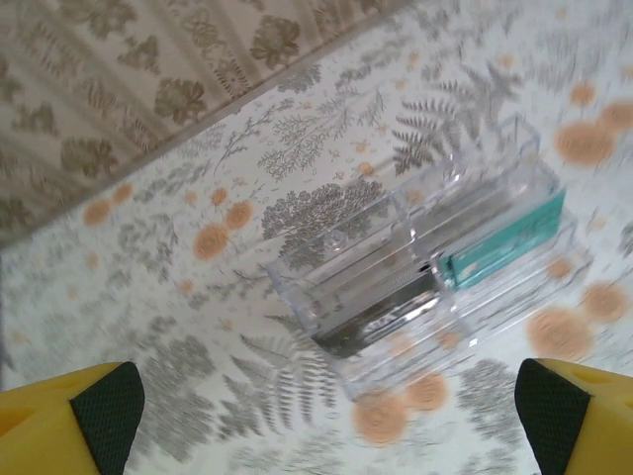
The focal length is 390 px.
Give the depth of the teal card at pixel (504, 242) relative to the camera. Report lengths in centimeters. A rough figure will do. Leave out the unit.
26
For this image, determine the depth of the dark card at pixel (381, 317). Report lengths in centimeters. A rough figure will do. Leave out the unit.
27
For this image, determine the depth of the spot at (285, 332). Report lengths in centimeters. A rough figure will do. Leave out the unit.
34
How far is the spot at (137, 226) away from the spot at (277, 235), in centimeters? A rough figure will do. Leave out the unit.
18
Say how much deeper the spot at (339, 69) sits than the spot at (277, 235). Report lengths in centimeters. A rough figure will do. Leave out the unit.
7
